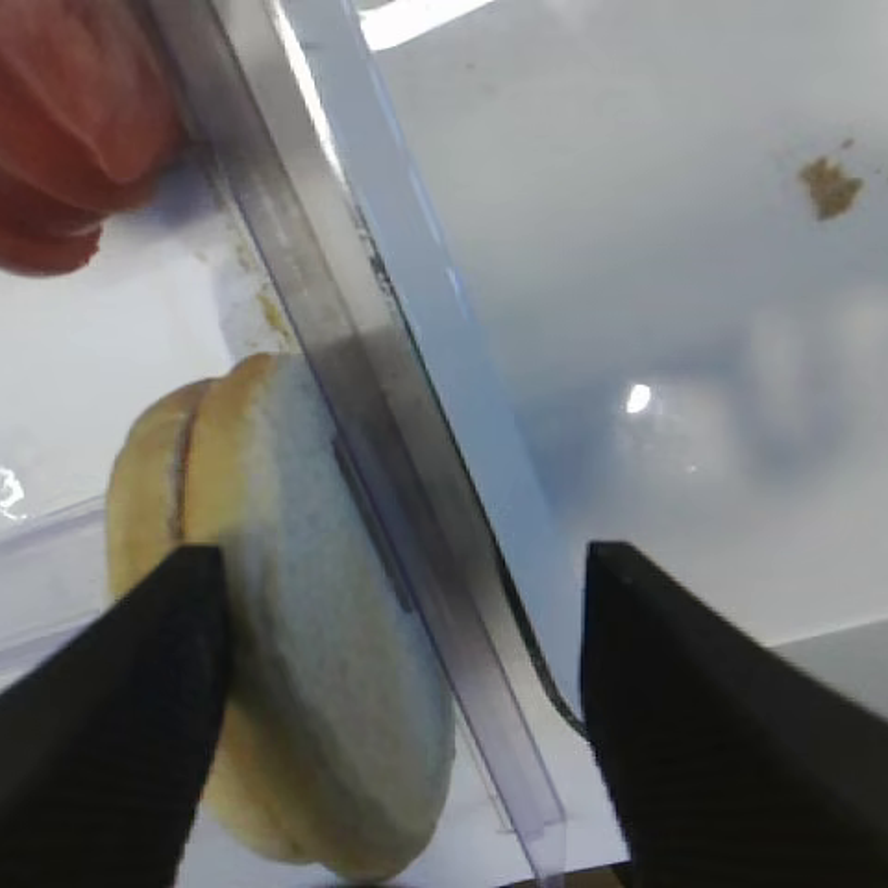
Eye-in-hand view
For this frame, decide whether the end effector is aligned with the bun halves @ <295, 650> to within 3.2 cm.
(1) No
(2) Yes
2
How far is the bun halves @ <295, 650> from where the picture was taken?
(1) 7.4 cm
(2) 13.1 cm
2
